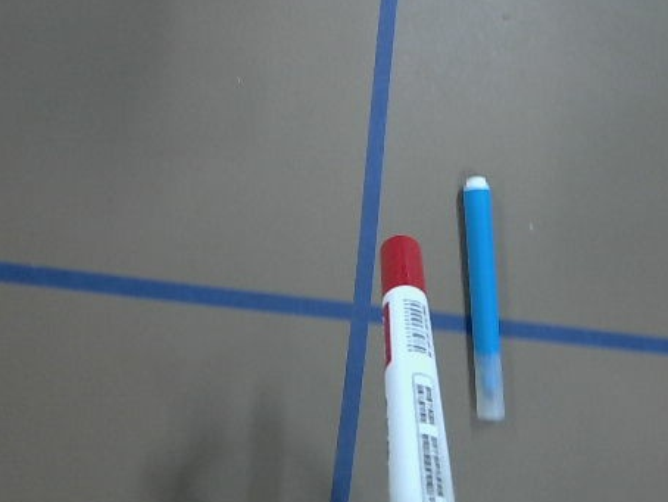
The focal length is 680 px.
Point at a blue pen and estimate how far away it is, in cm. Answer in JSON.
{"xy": [478, 202], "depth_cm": 39.2}
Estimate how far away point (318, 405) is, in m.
0.37
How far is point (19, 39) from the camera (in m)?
0.36
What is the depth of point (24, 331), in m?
0.34
